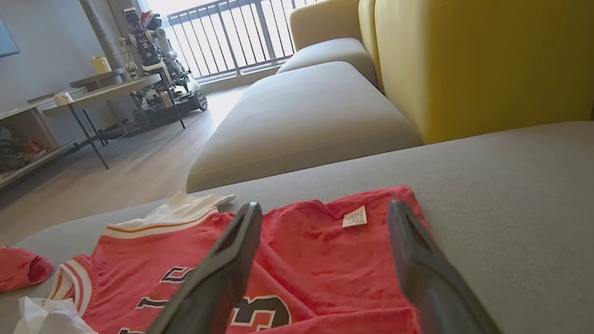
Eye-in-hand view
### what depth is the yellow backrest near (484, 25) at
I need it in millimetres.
Estimated at 512 mm.

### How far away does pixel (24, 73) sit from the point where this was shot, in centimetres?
I'd estimate 253 cm.

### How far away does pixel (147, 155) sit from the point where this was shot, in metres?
Roughly 2.24 m from the viewpoint.

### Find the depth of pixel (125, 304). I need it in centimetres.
It's roughly 32 cm from the lens.

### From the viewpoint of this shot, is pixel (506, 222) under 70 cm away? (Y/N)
Y

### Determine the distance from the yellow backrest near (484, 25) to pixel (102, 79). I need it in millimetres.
Straight line: 2943 mm.

